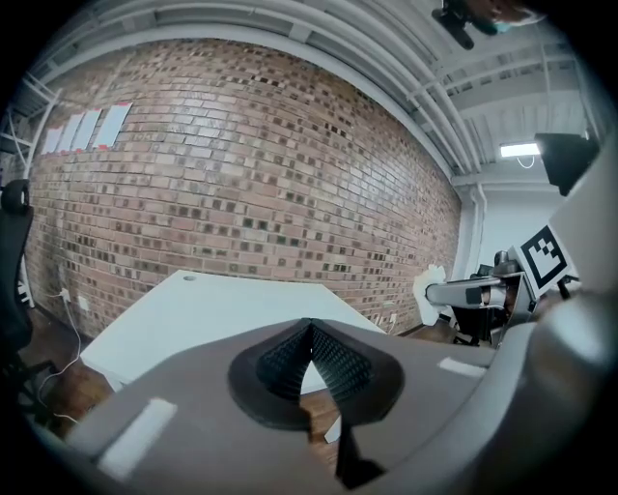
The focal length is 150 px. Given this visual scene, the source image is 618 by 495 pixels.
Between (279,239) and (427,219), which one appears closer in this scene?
(279,239)

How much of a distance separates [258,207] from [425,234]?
1732mm

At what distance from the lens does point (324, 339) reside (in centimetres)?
8.5

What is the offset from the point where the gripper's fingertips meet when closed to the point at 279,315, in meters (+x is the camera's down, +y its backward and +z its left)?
(0.178, -0.341, 0.099)

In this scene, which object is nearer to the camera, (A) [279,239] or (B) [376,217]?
(A) [279,239]

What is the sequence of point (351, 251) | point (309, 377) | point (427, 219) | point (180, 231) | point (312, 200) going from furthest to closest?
1. point (427, 219)
2. point (351, 251)
3. point (312, 200)
4. point (180, 231)
5. point (309, 377)

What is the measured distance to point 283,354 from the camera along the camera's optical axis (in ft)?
0.232

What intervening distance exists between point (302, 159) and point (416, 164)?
4.340 ft

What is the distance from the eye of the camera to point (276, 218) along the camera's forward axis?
753 mm

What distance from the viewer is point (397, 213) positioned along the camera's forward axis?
1.125 meters

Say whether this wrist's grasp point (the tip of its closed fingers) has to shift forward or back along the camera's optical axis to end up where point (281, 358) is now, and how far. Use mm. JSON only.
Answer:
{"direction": "back", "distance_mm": 41}

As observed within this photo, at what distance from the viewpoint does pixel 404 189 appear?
1.138m

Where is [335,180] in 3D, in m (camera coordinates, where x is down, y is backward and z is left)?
(-0.415, -0.858, -0.180)

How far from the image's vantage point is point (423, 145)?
1220 millimetres

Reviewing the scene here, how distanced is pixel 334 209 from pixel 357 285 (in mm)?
590

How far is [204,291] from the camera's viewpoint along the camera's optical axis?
1.548 ft

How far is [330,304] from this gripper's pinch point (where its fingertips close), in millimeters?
557

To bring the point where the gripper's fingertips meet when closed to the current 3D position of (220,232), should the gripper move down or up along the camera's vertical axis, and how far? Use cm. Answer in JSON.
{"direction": "up", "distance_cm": 12.1}

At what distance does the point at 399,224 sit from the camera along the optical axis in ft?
3.780

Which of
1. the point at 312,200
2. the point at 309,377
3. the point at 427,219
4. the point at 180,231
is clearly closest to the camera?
the point at 309,377

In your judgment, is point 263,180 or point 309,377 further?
point 263,180

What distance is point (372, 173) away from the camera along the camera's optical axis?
38.09 inches

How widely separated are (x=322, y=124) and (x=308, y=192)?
49.1cm

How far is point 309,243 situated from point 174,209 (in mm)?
739

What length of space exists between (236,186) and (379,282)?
1.237 meters

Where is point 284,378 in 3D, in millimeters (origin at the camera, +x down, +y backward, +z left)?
(80, -69, 14)

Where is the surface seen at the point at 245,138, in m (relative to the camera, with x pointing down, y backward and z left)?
(-0.565, -0.628, 0.321)
